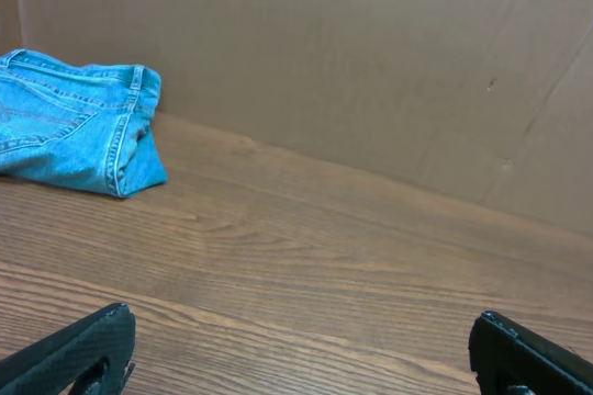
(1) Could you work out how far sideways the hand needs to shift to line up with the denim? Roughly is fine. Say it as you would aloud.
Solution: left twenty-eight centimetres
(2) Where does the back pocket sit laterally compared with the fingertips? Roughly is fine. Say it as you would aloud.
Solution: left thirty centimetres
(3) Forward distance along the approach axis, fingertips to the back pocket? Roughly is fine. Say it as you would aloud.
Solution: twenty-nine centimetres
